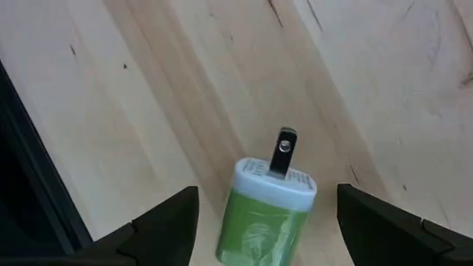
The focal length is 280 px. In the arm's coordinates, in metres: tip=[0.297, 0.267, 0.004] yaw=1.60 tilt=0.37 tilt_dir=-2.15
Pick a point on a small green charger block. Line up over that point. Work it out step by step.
Small green charger block: at (270, 201)
Spot straight below the gripper: (274, 199)
Gap right in the picture ~ 0.003 m
Gap up in the picture ~ 0.005 m
Picture right, in the arm's axes = (cos(yaw), sin(yaw)) = (cos(1.60), sin(1.60)) = (-0.029, 1.000)
Picture up, in the arm's axes = (-sin(yaw), cos(yaw)) = (-1.000, -0.029)
Move = gap right * picture right + gap up * picture up = 0.003 * (-0.029, 1.000) + 0.005 * (-1.000, -0.029) = (-0.005, 0.003) m
Target = tip + move = (0.297, 0.267) + (-0.005, 0.003) = (0.292, 0.270) m
Distance to move = sqrt((-0.005)**2 + 0.003**2) = 0.006 m
Lined up before moving (within 0.02 m)? 0.006 < 0.02, so yes
